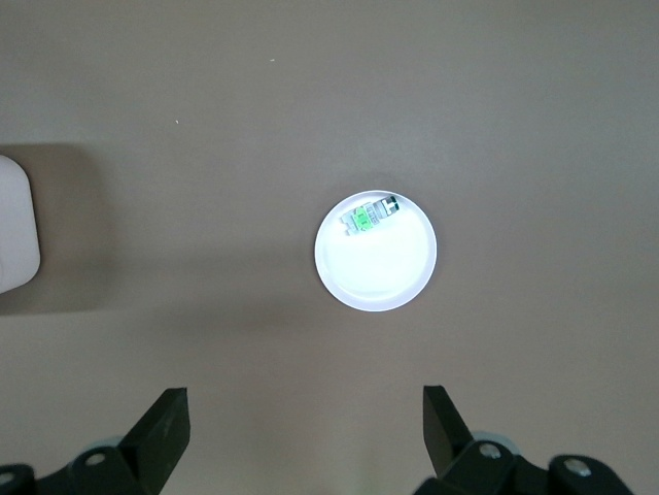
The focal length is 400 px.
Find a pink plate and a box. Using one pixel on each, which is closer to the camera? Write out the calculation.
Pink plate: pixel (381, 272), depth ≈ 61.9 cm
Box: pixel (15, 221), depth ≈ 55.1 cm
Comparison: 55.1 < 61.9
Closer: box
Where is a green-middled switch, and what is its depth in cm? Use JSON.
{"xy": [370, 217], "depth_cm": 58.2}
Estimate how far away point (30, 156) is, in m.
0.590
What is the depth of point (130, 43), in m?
0.572
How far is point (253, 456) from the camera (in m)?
0.660
